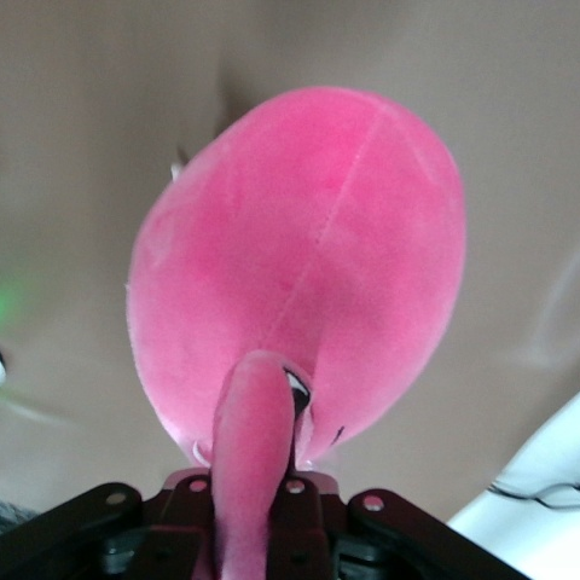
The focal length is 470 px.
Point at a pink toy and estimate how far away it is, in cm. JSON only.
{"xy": [302, 250], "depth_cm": 18.2}
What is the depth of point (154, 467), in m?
1.018
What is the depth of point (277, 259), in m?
0.183
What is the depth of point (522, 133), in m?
0.446
